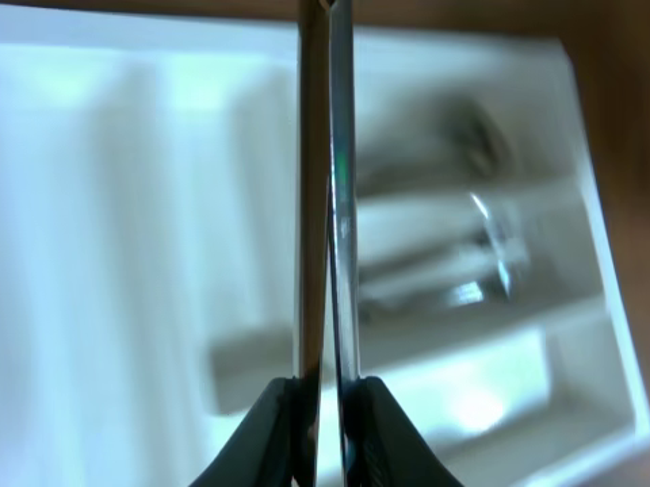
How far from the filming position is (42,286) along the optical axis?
24.2cm

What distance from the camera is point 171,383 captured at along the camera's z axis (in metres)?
0.261

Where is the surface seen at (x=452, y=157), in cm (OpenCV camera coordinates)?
(10.7, -7.2, 36.6)

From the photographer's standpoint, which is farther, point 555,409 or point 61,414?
point 555,409

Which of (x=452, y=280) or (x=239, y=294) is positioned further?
(x=452, y=280)

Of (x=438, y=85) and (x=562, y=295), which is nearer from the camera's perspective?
(x=438, y=85)

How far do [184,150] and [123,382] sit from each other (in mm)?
144

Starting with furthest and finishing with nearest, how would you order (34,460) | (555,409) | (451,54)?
(555,409), (451,54), (34,460)

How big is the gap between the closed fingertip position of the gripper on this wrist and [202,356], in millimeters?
194

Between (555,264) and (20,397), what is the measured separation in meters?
0.409

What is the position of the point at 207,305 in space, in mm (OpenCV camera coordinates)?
(-73, 38, 275)

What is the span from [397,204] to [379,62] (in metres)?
0.102

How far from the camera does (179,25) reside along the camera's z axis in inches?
9.75

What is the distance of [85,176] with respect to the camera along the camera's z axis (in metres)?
0.259

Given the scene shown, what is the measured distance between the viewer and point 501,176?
0.383 metres

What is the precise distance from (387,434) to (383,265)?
10.34 inches

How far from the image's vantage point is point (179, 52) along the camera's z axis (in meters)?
0.247

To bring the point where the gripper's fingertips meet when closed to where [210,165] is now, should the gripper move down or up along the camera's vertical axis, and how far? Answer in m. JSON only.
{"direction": "up", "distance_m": 0.085}

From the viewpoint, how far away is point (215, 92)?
280 mm

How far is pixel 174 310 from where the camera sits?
0.267 meters

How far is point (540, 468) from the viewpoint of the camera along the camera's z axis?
311 mm

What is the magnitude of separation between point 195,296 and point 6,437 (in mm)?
118

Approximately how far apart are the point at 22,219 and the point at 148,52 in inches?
4.54

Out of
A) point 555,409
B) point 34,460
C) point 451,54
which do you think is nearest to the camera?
point 34,460

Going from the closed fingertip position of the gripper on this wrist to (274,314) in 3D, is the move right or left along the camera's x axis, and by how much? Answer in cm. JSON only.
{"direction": "left", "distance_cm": 3.4}

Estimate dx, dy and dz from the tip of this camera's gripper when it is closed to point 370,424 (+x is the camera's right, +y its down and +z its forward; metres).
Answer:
(0.007, -0.003, -0.021)

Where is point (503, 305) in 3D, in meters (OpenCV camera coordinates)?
(0.150, 0.052, 0.367)
